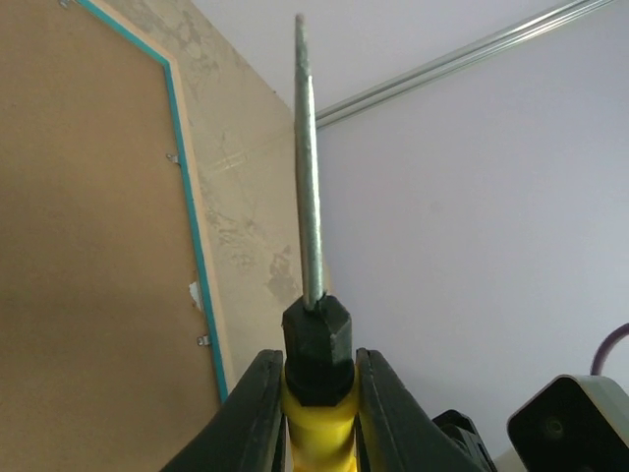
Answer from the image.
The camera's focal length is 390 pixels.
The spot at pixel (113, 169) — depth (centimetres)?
Roughly 29.8cm.
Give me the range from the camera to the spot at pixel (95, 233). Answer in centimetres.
26.5cm from the camera.
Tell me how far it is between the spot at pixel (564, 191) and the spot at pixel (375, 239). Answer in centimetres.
Close to 34.0cm.
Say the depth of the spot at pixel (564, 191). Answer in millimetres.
657mm or so.
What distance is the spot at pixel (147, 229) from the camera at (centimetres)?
About 31.4cm from the camera.
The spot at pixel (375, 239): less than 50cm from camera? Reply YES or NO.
NO
